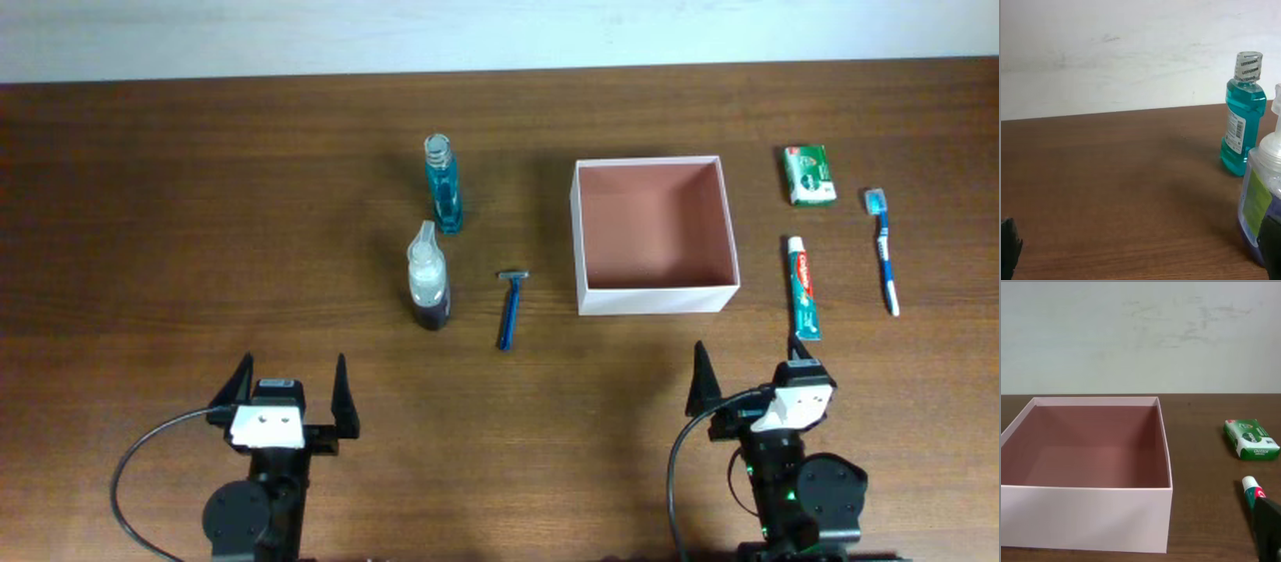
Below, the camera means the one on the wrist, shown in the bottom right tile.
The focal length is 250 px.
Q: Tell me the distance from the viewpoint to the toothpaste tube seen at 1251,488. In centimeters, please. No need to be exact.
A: 32 cm
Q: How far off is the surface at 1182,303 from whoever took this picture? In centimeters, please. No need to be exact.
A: 54 cm
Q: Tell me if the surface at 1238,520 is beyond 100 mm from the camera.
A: yes
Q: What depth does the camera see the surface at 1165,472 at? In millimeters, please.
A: 249 mm
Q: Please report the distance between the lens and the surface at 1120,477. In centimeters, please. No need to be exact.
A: 36 cm
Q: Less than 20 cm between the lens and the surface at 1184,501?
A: no
